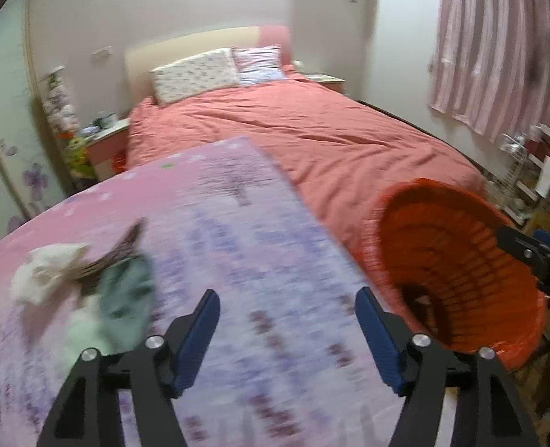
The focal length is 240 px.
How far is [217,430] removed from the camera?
0.105m

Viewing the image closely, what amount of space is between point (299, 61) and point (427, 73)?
4.451 ft

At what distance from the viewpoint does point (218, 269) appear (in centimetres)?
19.6

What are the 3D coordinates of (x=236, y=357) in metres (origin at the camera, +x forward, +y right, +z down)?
(0.143, -0.026, 0.087)

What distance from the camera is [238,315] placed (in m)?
0.165

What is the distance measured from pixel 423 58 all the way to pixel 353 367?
2848 millimetres

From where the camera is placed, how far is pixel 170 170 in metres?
0.323

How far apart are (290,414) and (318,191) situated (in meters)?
0.621

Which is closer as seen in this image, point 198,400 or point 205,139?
point 198,400

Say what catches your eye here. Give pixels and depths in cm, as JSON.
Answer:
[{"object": "table", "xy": [251, 229], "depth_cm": 22.8}]

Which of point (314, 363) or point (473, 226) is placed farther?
point (473, 226)

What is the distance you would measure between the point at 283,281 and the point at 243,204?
0.104 m

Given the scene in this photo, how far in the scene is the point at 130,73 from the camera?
1.453m

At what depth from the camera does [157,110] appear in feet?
4.838

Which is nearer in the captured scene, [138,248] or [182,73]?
[138,248]

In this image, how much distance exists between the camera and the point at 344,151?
35.12 inches

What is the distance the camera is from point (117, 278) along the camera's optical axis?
0.595 feet

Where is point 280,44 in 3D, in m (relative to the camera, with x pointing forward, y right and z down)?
(1.855, 0.022, -1.685)
